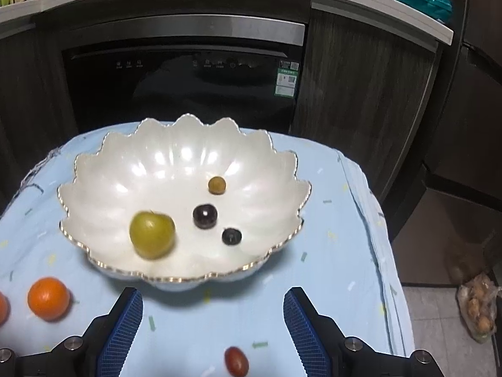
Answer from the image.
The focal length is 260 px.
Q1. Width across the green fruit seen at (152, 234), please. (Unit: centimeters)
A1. about 4.7 centimeters

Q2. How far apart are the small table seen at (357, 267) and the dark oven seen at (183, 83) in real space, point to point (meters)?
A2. about 0.507 meters

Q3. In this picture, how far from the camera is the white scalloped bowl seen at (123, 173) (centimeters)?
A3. about 34.7 centimeters

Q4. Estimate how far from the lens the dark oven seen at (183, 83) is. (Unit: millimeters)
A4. about 534 millimeters

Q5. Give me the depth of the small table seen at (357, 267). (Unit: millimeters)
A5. about 271 millimeters

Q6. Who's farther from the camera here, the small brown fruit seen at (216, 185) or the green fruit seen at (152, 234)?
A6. the small brown fruit

